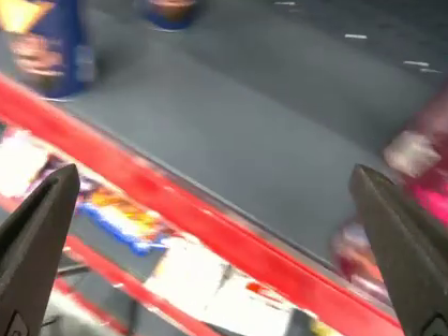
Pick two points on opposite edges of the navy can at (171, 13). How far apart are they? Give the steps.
True size ≈ 5.9 cm
Edge pixels: (144, 13), (195, 13)
Size in pixels = 195 − 144 = 51 px
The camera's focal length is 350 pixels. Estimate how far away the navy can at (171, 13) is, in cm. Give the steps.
Distance from the camera = focal length × true size / size in pixels = 350 × 5.9 / 51 = 40.5 cm
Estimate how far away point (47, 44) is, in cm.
27.2
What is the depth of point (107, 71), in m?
0.354
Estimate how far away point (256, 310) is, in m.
0.644
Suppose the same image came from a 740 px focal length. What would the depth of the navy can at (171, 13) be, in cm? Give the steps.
Distance from the camera = focal length × true size / size in pixels = 740 × 5.9 / 51 = 85.6 cm
